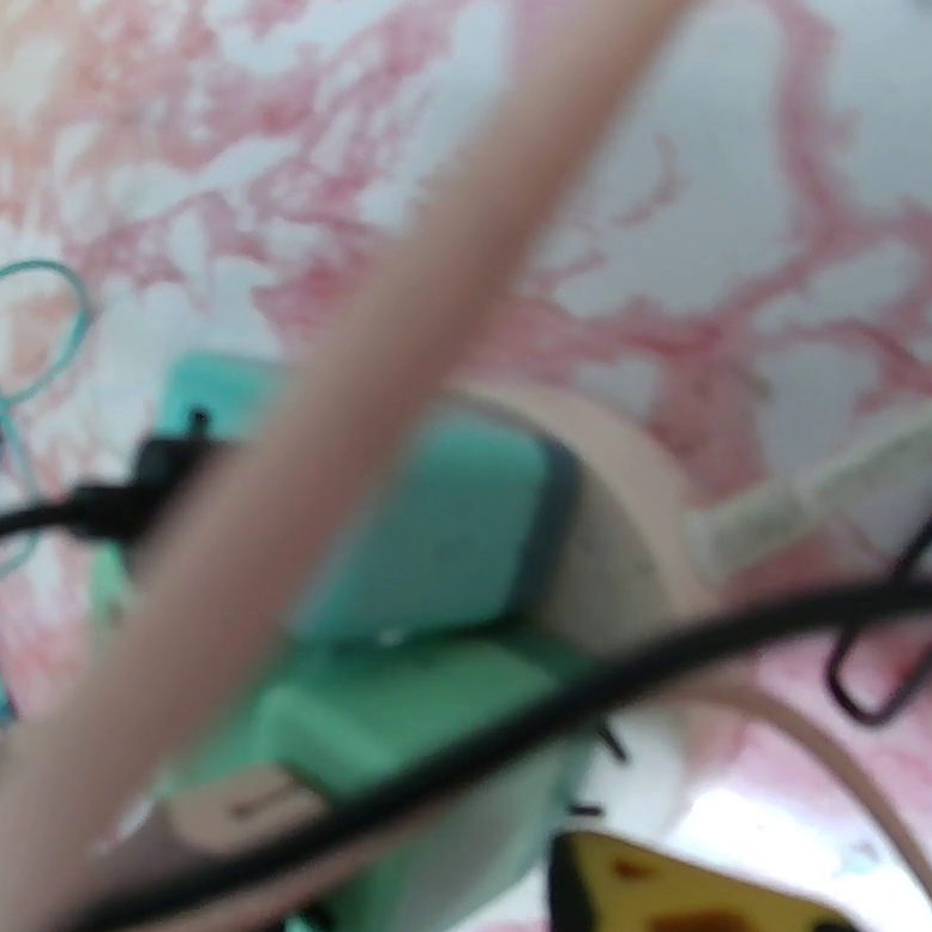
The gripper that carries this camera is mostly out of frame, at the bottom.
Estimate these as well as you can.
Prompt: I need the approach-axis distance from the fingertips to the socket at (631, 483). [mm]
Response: Close to 46 mm.

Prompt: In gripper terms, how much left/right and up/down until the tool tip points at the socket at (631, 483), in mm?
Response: 29 mm right and 31 mm up, roughly.

